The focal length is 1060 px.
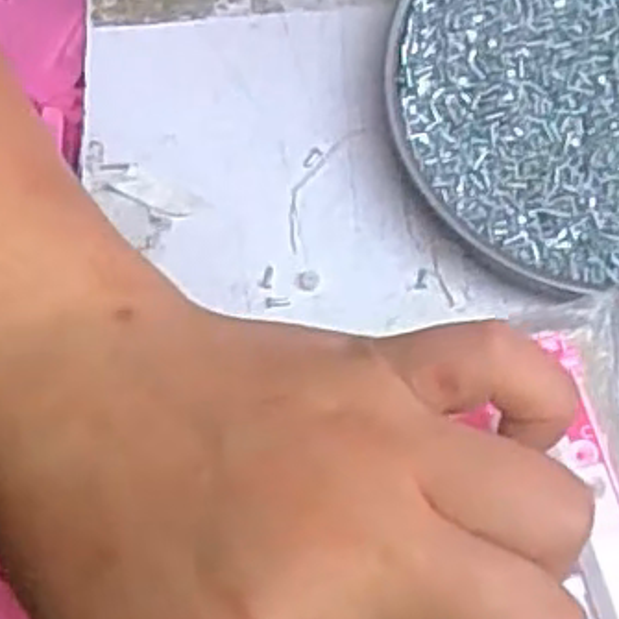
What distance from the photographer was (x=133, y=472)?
0.672ft

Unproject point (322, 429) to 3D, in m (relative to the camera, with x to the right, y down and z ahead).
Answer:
(0.003, 0.023, 0.206)

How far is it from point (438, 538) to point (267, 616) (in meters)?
0.03

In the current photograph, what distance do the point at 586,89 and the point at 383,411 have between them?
161 millimetres

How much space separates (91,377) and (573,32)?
0.19 metres

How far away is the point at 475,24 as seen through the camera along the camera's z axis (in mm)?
322

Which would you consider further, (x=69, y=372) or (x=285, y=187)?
(x=285, y=187)

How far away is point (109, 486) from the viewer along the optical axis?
8.07 inches

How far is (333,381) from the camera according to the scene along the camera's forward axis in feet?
0.70

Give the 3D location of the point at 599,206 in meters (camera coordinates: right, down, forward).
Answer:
(0.087, -0.031, 0.312)

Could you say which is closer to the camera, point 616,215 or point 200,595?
point 200,595

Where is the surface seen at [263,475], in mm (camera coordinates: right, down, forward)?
(-8, 31, 198)

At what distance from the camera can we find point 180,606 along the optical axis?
0.640 feet

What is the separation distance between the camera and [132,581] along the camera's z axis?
19.9 centimetres

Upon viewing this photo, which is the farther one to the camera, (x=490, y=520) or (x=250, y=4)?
(x=250, y=4)

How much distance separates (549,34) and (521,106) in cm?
2.5

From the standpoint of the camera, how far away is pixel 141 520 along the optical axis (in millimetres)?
200

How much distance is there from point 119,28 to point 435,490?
21.9 cm

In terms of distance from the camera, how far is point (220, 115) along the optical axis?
1.130 ft

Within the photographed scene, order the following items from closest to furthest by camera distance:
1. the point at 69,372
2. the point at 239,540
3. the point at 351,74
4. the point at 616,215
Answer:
the point at 239,540, the point at 69,372, the point at 616,215, the point at 351,74

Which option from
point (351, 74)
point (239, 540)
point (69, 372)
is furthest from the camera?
point (351, 74)

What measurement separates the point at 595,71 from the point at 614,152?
2.7 centimetres

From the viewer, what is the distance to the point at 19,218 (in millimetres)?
232
